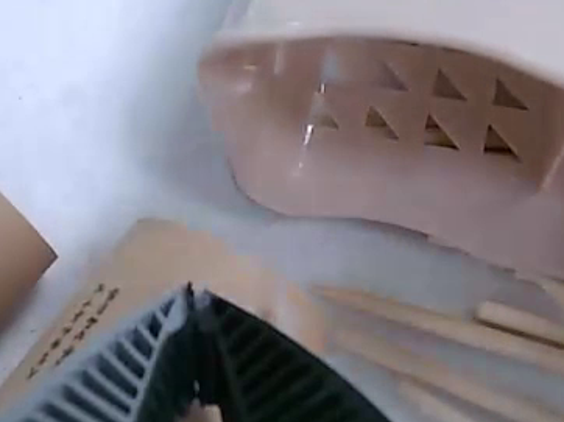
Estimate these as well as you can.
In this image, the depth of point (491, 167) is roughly 18.7 centimeters.
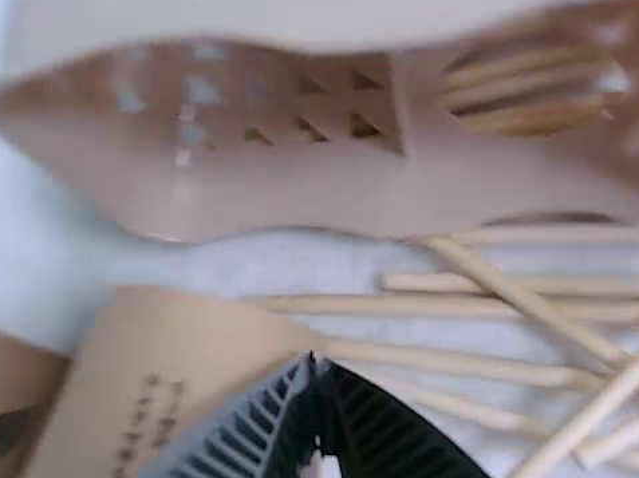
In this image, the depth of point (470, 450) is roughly 14.8 centimeters.
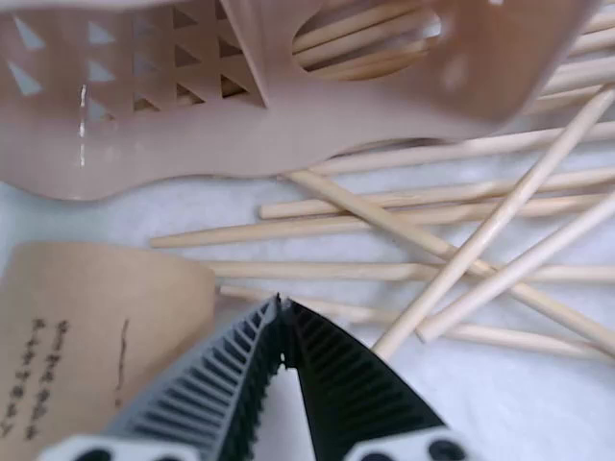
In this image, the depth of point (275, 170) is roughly 14.6 centimeters.
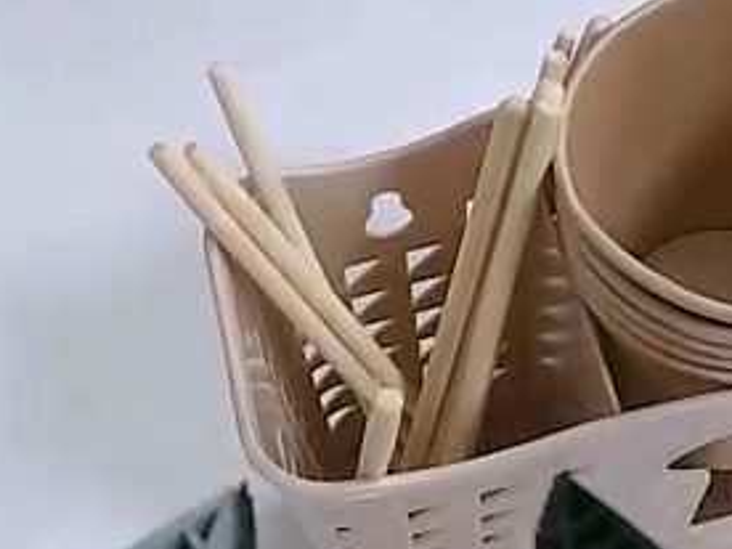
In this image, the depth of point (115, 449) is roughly 39.4 centimeters.
